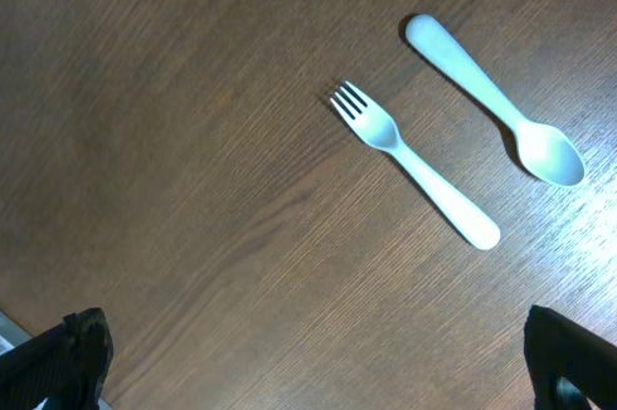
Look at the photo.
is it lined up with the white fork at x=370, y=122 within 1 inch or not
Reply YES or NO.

NO.

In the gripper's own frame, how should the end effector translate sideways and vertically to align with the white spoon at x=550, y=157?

Right by 6.6 inches, then down by 1.2 inches.

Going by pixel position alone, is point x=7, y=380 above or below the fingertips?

Below.

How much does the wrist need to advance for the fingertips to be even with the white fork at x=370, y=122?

About 8.3 inches.

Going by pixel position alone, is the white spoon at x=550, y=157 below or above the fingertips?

Above.

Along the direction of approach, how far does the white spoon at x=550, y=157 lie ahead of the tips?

About 7.7 inches.

